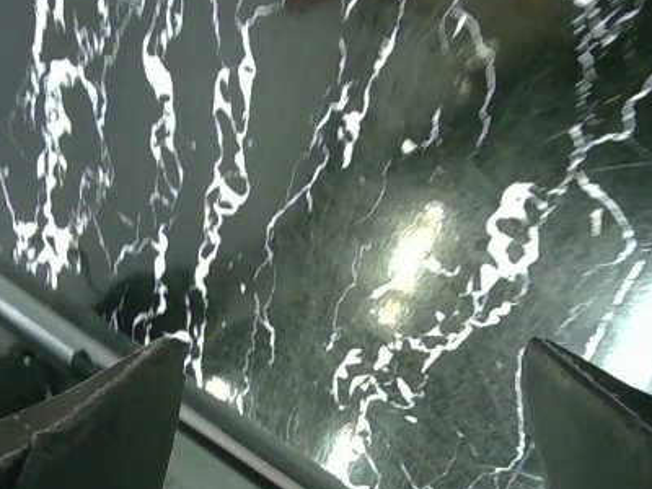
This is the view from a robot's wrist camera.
<question>how far away is pixel x=605, y=310 from pixel x=641, y=424
Give it in mm. Answer in JSON.</question>
<answer>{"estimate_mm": 193}</answer>
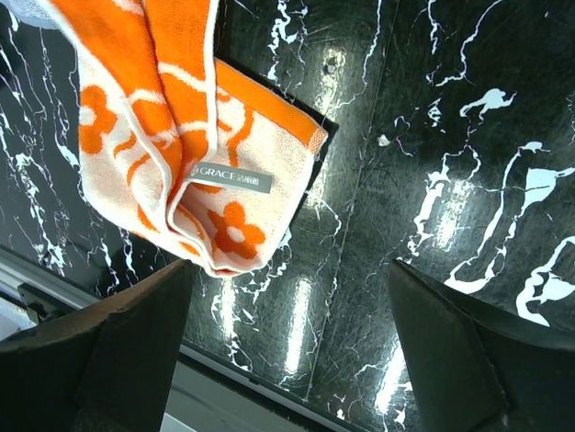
<question>how far away is pixel x=131, y=338 from the towel at x=161, y=124
Give it in mm. Answer in JSON.</question>
<answer>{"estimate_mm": 176}</answer>
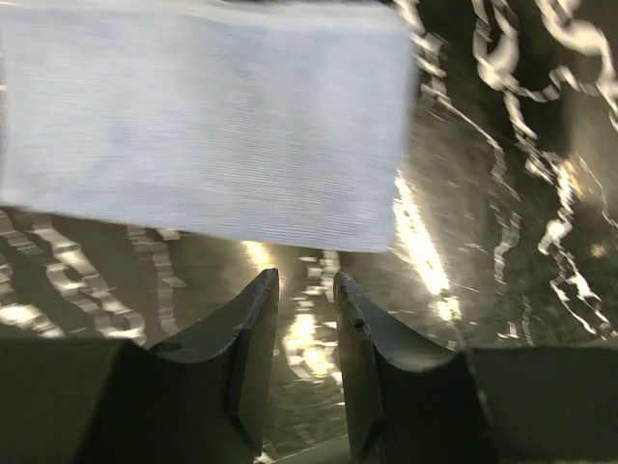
<question>how far away is the towel at x=202, y=116 from pixel x=325, y=375
Give it in mm. Answer in JSON.</question>
<answer>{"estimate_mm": 178}</answer>
